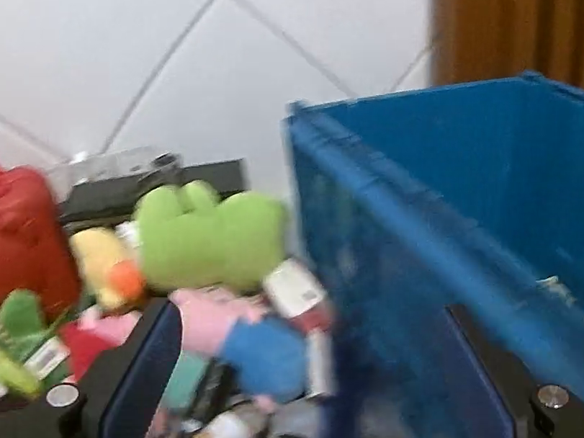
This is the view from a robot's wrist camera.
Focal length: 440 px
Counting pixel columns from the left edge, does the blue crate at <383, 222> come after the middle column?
yes
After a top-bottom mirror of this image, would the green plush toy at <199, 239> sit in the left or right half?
left
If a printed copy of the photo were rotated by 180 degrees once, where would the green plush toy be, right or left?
right
